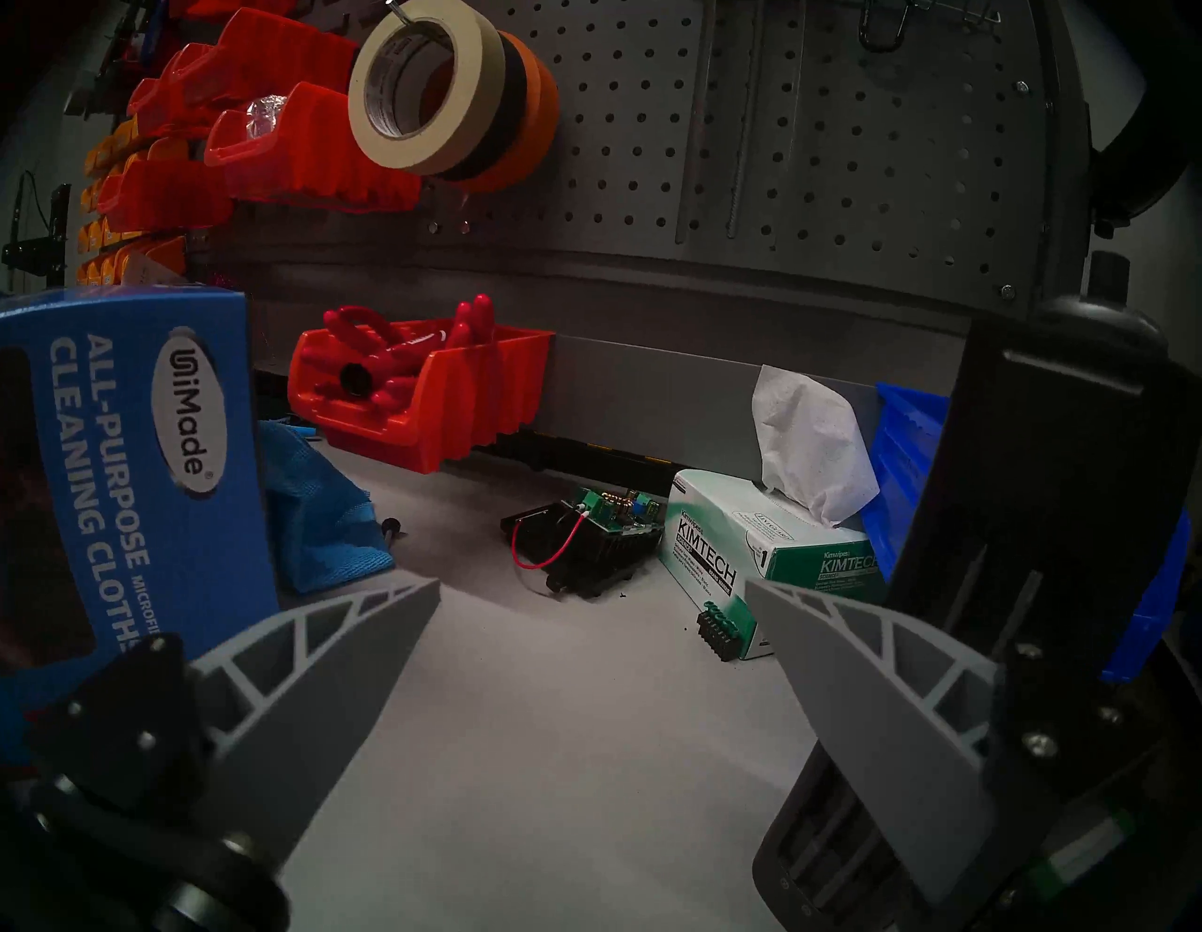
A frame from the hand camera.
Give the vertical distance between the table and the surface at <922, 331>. The surface at <922, 331> is 199 millimeters above the table.
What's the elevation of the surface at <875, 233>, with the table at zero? The surface at <875, 233> is 258 millimeters above the table.
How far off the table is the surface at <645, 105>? Relative to the table, the height of the surface at <645, 105> is 334 millimeters.
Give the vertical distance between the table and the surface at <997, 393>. Relative to the table, the height of the surface at <997, 393> is 181 millimeters.
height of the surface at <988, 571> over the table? Measured up from the table, the surface at <988, 571> is at 142 millimeters.
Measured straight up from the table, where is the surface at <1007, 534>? The surface at <1007, 534> is 152 millimeters above the table.
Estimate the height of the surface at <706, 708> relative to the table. Relative to the table, the height of the surface at <706, 708> is 0 millimeters.
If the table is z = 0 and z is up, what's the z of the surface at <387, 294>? Relative to the table, the height of the surface at <387, 294> is 174 millimeters.
